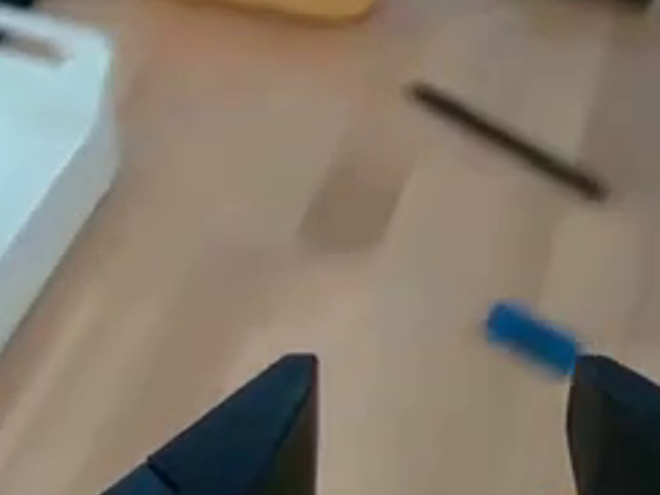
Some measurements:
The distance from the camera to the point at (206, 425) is nine centimetres.
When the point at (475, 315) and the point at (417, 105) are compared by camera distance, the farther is the point at (417, 105).
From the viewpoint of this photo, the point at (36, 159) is fifty-three centimetres away.
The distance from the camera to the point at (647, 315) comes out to forty-seven centimetres.
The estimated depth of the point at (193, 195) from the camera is fifty-two centimetres.
